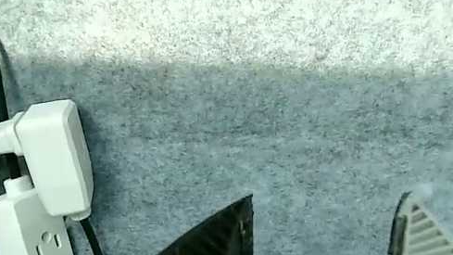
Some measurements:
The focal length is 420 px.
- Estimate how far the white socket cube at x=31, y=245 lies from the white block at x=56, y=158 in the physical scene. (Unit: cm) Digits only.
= 5.0
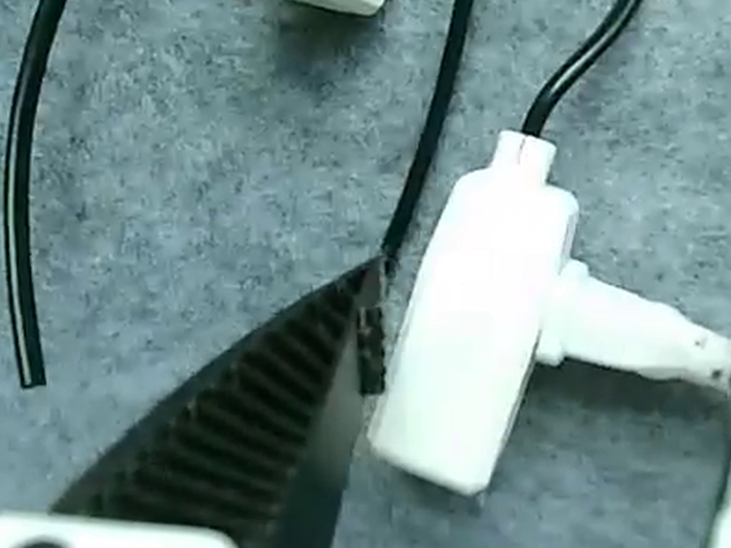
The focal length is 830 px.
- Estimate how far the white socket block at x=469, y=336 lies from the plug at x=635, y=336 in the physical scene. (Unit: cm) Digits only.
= 2.6
